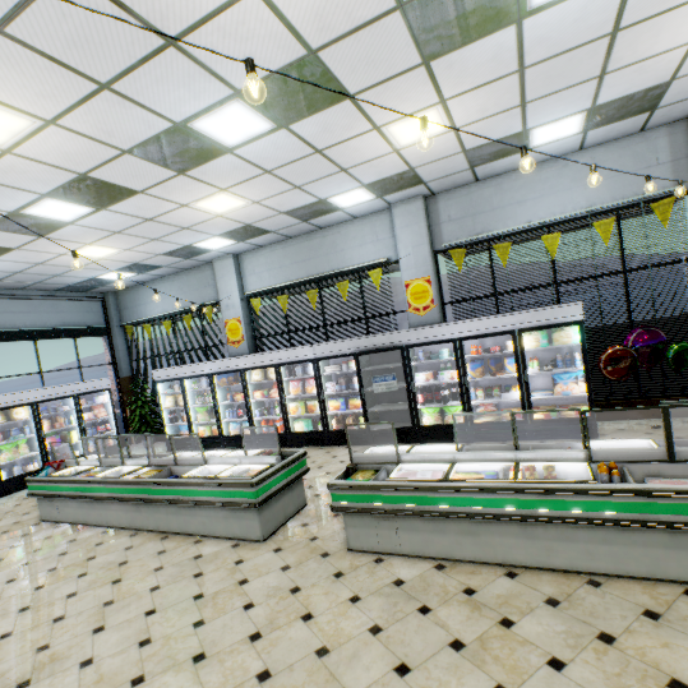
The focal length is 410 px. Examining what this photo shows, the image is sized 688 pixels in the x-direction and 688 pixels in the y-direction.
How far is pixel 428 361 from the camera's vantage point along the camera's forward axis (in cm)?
799

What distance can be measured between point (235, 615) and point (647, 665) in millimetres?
3058

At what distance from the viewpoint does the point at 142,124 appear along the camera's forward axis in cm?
462

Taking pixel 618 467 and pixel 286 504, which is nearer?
pixel 618 467

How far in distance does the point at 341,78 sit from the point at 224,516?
5.25 m

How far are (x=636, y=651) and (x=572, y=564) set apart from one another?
0.88 meters

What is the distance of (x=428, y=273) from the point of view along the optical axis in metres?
8.73

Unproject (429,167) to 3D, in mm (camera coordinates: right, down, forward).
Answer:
(1478, -3042, 7303)

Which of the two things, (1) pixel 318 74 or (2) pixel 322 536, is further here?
(2) pixel 322 536

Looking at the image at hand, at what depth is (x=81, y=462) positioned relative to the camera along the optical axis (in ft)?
23.1

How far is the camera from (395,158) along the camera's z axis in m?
6.69

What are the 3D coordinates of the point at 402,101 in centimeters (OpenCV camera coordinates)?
(70, -291, 509)

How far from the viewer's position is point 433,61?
445 cm

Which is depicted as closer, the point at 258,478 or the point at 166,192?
the point at 258,478

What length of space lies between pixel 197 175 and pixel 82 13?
9.63ft

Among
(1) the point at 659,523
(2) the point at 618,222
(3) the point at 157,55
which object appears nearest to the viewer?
(1) the point at 659,523

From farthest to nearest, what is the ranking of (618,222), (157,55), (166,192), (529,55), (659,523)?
1. (618,222)
2. (166,192)
3. (529,55)
4. (157,55)
5. (659,523)

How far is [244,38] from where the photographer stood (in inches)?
145

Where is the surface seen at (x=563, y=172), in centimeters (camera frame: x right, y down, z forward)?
(406, -314, 784)

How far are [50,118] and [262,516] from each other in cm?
492

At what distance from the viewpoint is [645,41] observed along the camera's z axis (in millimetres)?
4761

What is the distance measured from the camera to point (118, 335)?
13.0 metres

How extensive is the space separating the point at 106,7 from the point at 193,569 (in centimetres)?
521
